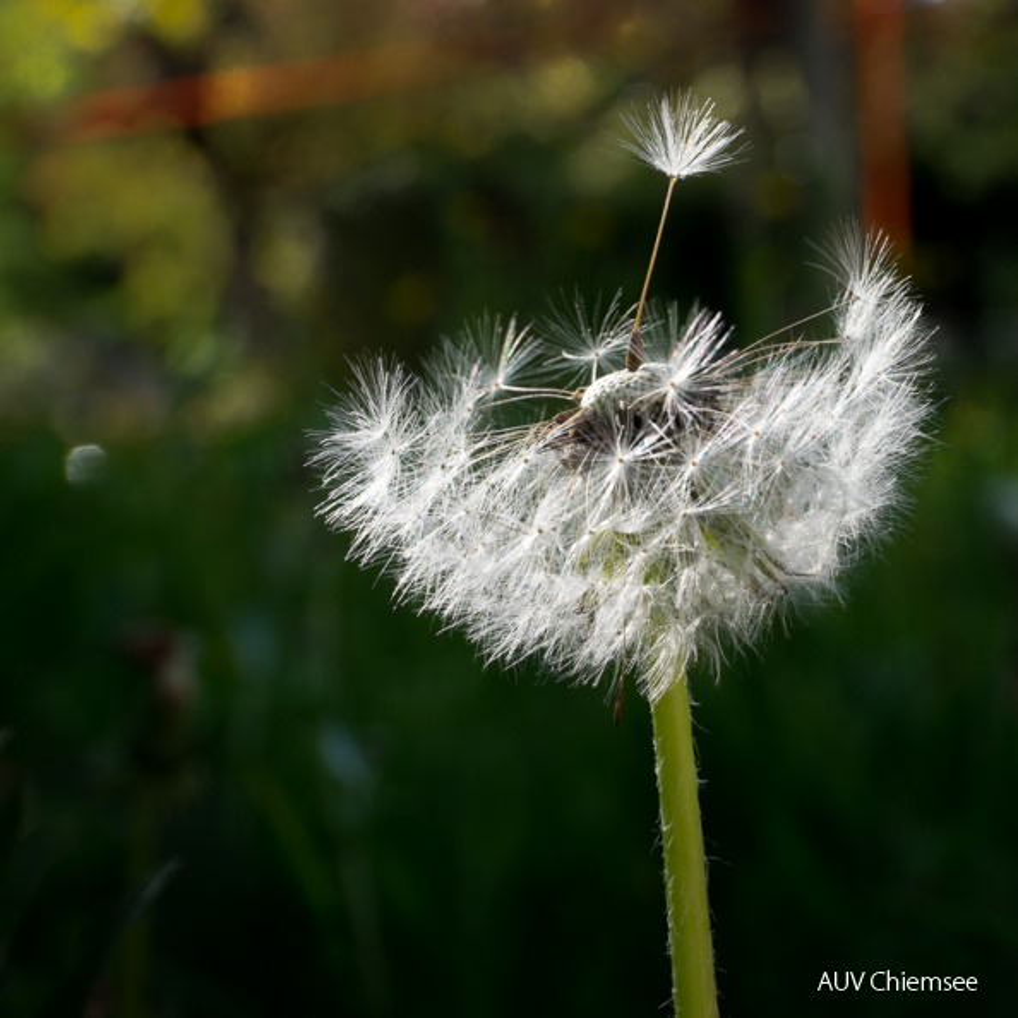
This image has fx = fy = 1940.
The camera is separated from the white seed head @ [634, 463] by 4.9 inches.
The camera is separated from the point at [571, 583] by 5.1 inches.
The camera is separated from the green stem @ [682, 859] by 4.4 inches.
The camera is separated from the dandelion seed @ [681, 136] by 5.7 inches.
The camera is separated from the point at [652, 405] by 4.8 inches.
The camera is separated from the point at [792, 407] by 5.1 inches.
